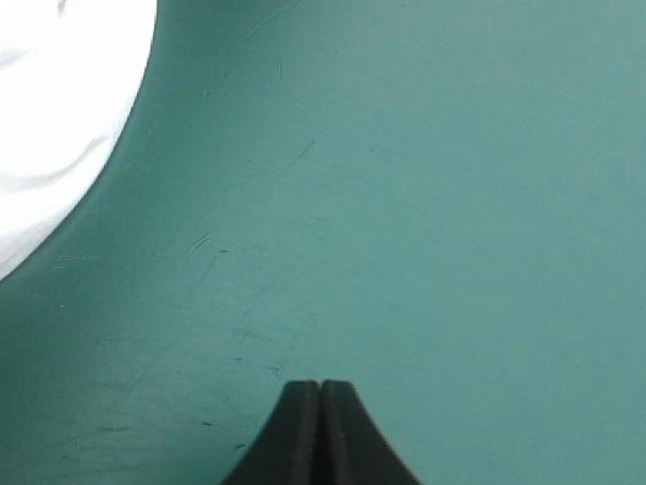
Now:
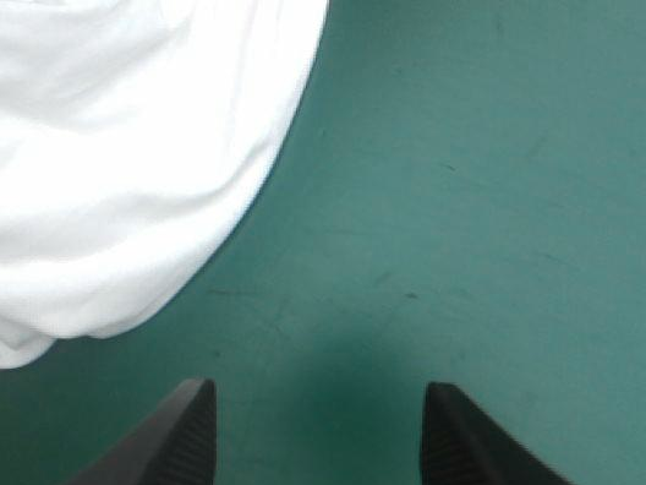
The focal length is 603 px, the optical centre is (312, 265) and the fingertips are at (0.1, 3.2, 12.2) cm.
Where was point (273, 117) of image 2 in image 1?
[111, 117]
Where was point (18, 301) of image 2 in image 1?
out of view
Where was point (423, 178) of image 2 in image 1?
[229, 166]
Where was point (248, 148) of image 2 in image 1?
[90, 140]
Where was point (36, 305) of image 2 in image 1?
out of view
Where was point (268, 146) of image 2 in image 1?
[106, 139]
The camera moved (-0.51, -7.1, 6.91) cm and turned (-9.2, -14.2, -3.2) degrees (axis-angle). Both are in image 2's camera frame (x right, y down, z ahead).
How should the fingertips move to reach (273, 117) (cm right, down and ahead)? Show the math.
In image 1: (111, 117)
Lens distortion: small
Corrected for the turn = (111, 117) rotated by (9.2, 14.2, 3.2) degrees = (272, 12)
Shift in y = 12 - 117 = -105 px
Pixels from centre = 12 - 265 = -253 px
Depth = (focal length · move down - pixels from centre · move ahead) / shift = (603 · (-7.1) - (-253) · 6.91) / (-105) = (-4281.3 - (-1748.23)) / (-105) = -2533.07 / (-105) = 24.1 cm
Right of the camera = (x - centre x) · depth / focal length = (273 - 312) · 24.1 / 603 = -1.6 cm
Down from the camera = (y - centre y) · depth / focal length = (117 - 265) · 24.1 / 603 = -5.9 cm
Offset = (right, down, depth) - fingertips = (-1.6, -5.9, 24.1) - (0.1, 3.2, 12.2) = (-1.7, -9.1, 11.9) cm
If I closed now, would that point be between the fingertips? no
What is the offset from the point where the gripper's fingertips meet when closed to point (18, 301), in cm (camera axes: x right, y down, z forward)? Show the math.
In image 1: out of view, so can't triangulate
Estimated depth ≈ 23.2 cm
Right of the camera = (x - centre x) · depth / focal length = (18 - 312) · 23.2 / 603 = -11.3 cm
Down from the camera = (y - centre y) · depth / focal length = (301 - 265) · 23.2 / 603 = 1.4 cm
Offset = (right, down, depth) - fingertips = (-11.3, 1.4, 23.2) - (0.1, 3.2, 12.2) = (-11.4, -1.8, 11.0) cm
If I closed now, would that point be between the fingertips? no
